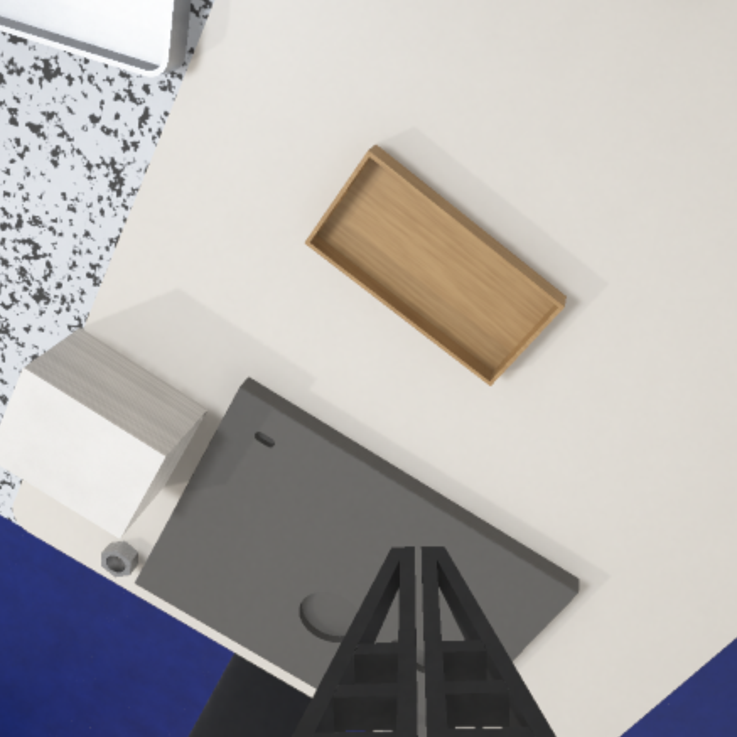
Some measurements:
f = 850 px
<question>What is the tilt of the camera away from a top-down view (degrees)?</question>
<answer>31°</answer>
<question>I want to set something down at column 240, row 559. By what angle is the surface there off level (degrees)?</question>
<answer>0°</answer>
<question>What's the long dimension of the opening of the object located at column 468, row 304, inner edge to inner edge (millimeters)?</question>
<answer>90 mm</answer>
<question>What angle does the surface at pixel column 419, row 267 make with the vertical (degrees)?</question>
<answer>90°</answer>
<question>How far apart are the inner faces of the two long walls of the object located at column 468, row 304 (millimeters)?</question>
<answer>42 mm</answer>
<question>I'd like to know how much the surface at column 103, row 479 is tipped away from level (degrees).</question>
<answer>0°</answer>
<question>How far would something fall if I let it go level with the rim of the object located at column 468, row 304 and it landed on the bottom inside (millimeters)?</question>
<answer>10 mm</answer>
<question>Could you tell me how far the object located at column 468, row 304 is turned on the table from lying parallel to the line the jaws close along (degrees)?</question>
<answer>37°</answer>
